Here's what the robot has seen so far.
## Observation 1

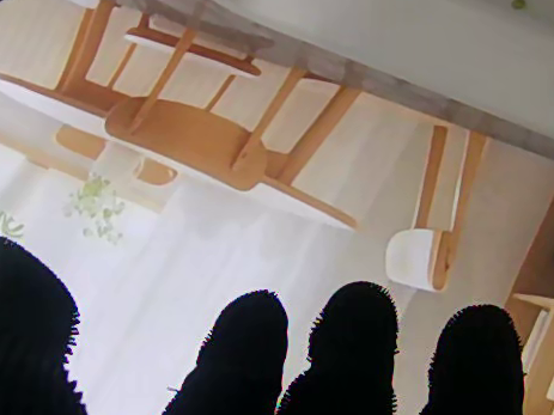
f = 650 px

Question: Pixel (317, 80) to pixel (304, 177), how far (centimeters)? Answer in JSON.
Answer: {"estimate_cm": 9.6}

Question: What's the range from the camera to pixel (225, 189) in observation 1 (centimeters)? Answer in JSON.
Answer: {"estimate_cm": 56.3}

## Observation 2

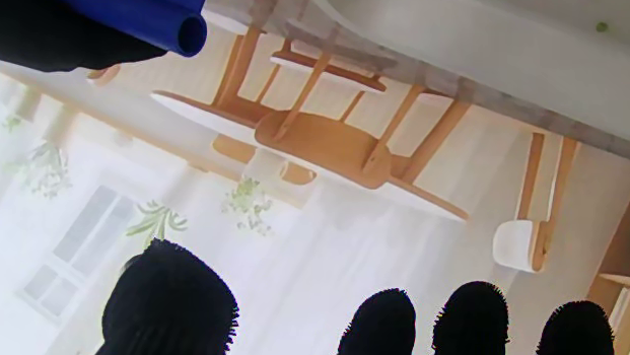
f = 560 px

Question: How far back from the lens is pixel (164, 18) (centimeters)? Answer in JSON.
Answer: {"estimate_cm": 37.6}

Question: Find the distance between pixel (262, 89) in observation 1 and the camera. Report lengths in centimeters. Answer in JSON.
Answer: {"estimate_cm": 60.3}

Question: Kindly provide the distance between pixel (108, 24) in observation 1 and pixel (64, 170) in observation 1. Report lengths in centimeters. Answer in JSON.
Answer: {"estimate_cm": 16.1}

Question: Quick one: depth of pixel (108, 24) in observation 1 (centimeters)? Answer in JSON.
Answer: {"estimate_cm": 67.1}

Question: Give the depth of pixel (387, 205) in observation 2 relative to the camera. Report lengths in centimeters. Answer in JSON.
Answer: {"estimate_cm": 54.5}

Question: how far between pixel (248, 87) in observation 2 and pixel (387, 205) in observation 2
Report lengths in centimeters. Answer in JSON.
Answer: {"estimate_cm": 24.2}

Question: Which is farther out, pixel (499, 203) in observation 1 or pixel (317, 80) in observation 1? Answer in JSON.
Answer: {"estimate": "pixel (317, 80) in observation 1"}

